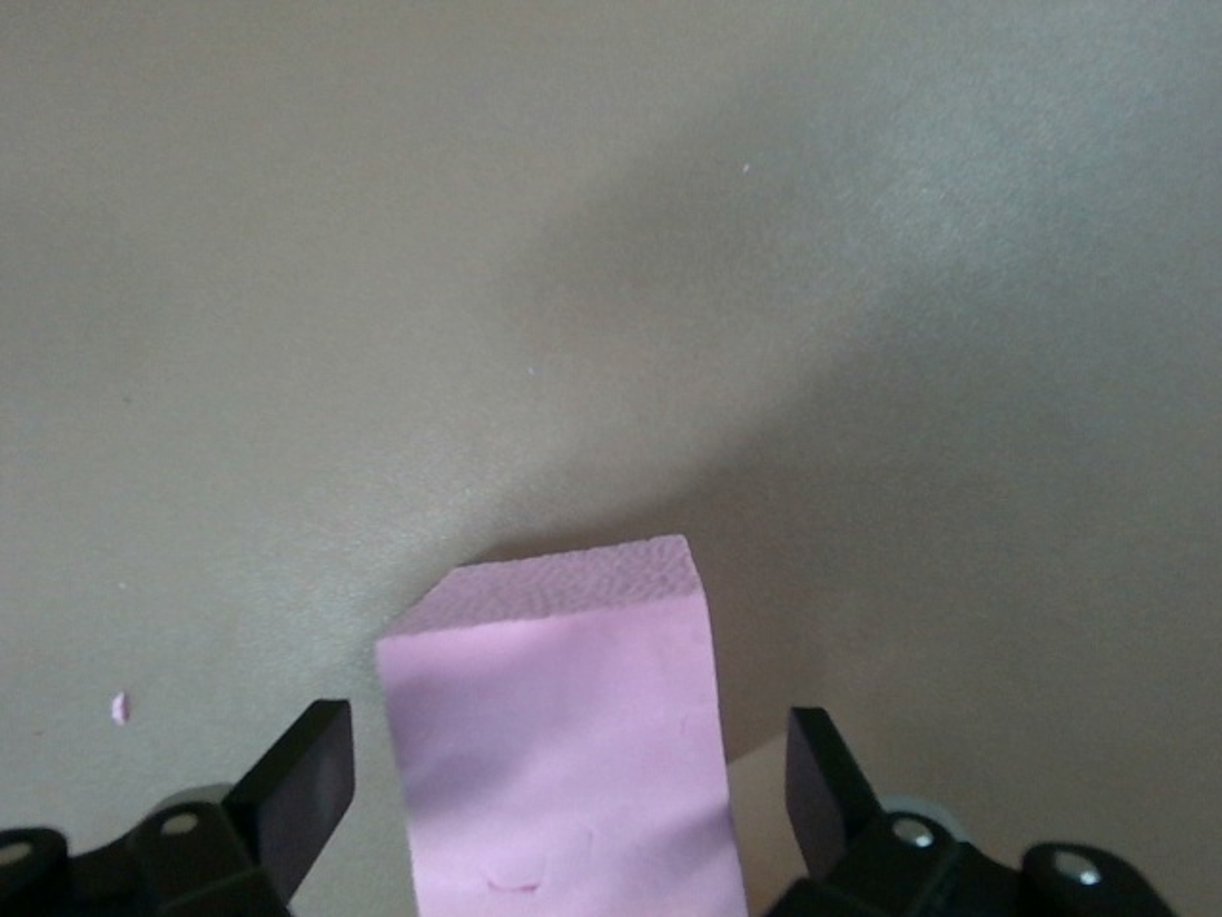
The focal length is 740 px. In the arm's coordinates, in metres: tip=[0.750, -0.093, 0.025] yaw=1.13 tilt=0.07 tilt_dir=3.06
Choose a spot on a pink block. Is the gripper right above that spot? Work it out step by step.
Pink block: at (548, 682)
Going straight down, the gripper lands at: (570, 746)
Error right in the image ≈ 0.000 m
Error up in the image ≈ 0.024 m
Image right, in the arm's axes = (cos(yaw), sin(yaw)) = (cos(1.13), sin(1.13)) = (0.427, 0.904)
Image up, in the arm's axes = (-sin(yaw), cos(yaw)) = (-0.904, 0.427)
Move = error right · image right + error up · image up = 0.000 · (0.427, 0.904) + 0.024 · (-0.904, 0.427) = (-0.022, 0.010) m
Goal = tip + move = (0.750, -0.093) + (-0.022, 0.010) = (0.728, -0.083) m
Distance to move = √((-0.022)² + 0.010²) = 0.024 m
Lined up (within 0.02 m)? 0.024 ≥ 0.02, so no
